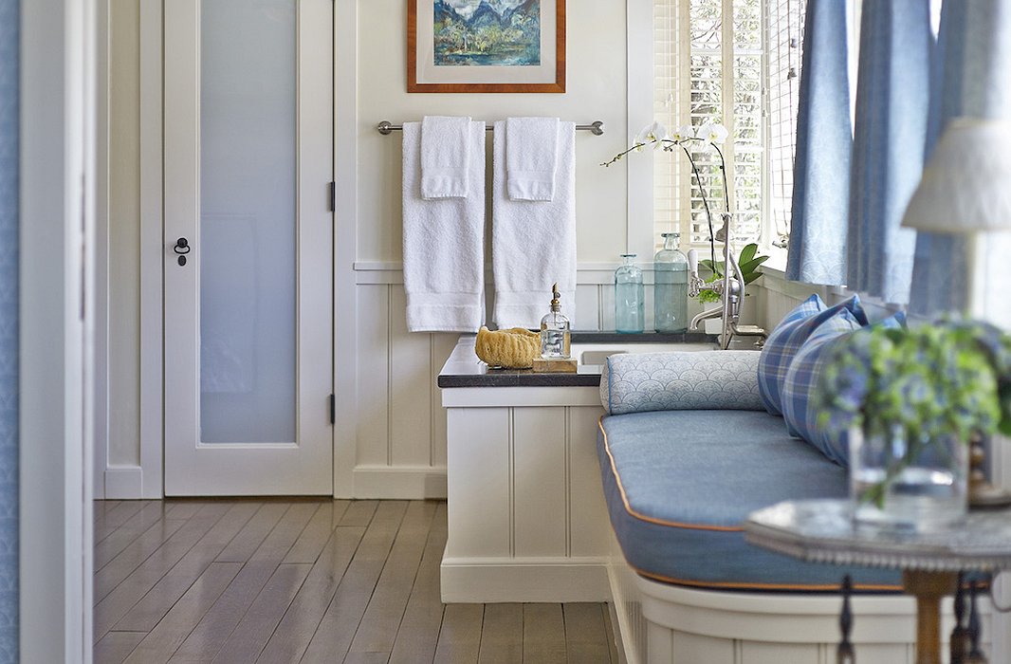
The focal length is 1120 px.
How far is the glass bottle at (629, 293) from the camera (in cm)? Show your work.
Endpoints: (628, 253), (630, 333)
Real size: about 28.4 cm
Apparent size = sqrt((630 - 628)^2 + (333 - 253)^2) = 80 px
Depth = focal length * real size / apparent size = 1120 * 28.4 / 80 = 397.6 cm
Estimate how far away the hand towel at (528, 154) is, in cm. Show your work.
Endpoints: (531, 117), (531, 202)
Real size: about 29.7 cm
Apparent size = 202 - 117 = 85 px
Depth = focal length * real size / apparent size = 1120 * 29.7 / 85 = 391.3 cm
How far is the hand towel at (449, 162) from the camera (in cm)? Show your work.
Endpoints: (447, 116), (444, 199)
Real size: about 29.0 cm
Apparent size = sqrt((447 - 444)^2 + (199 - 116)^2) = 83 px
Depth = focal length * real size / apparent size = 1120 * 29.0 / 83 = 391.3 cm
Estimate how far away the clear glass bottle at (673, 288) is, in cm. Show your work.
Endpoints: (671, 232), (670, 332)
Real size: about 35.7 cm
Apparent size = sqrt((671 - 670)^2 + (332 - 232)^2) = 100 px
Depth = focal length * real size / apparent size = 1120 * 35.7 / 100 = 399.8 cm
